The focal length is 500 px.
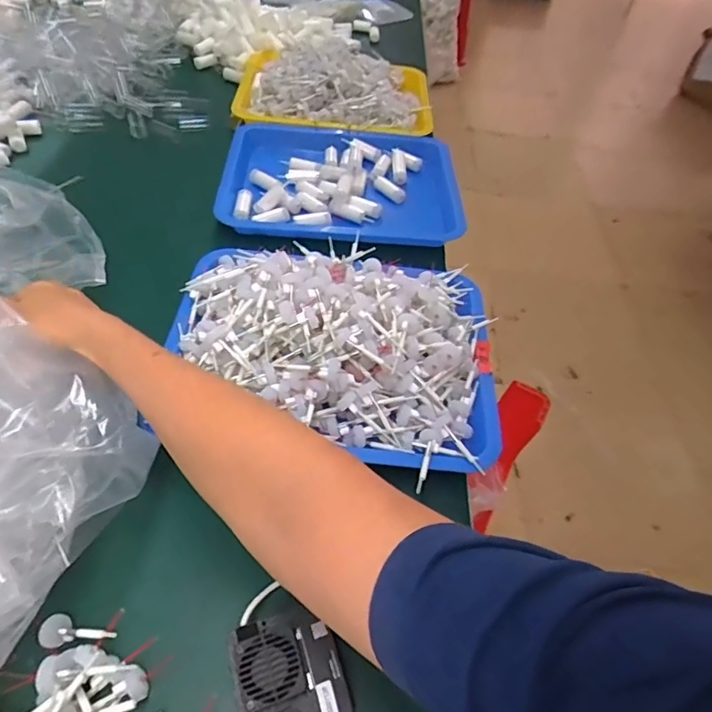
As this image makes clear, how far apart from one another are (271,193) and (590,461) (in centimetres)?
110.3

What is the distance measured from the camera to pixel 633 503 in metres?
1.324

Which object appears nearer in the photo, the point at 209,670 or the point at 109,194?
the point at 209,670

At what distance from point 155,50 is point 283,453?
3.370 ft

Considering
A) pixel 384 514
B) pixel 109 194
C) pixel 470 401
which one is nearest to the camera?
pixel 384 514

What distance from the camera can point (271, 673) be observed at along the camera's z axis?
12.73 inches

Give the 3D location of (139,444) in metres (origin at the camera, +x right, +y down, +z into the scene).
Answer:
(-0.162, 0.067, 0.375)

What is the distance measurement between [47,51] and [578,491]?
1.535 metres

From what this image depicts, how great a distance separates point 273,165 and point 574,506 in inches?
47.24

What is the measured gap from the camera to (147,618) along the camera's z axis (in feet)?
1.290

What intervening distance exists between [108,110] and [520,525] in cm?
132.7

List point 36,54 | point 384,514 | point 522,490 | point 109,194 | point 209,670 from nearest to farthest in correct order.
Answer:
point 384,514, point 209,670, point 109,194, point 36,54, point 522,490

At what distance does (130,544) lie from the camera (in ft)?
1.306

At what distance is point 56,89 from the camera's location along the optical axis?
0.807m

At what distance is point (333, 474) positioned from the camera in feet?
0.870

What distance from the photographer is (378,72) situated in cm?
89.5

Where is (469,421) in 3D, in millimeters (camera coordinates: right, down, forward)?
(108, 63, 480)

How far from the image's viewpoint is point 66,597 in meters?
0.366

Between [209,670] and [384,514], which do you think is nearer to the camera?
[384,514]

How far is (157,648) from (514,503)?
44.45 inches

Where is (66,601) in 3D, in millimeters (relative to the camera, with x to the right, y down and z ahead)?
(-212, 180, 365)

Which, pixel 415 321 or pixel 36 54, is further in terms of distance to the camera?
pixel 36 54

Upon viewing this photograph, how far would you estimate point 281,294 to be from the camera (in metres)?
0.466
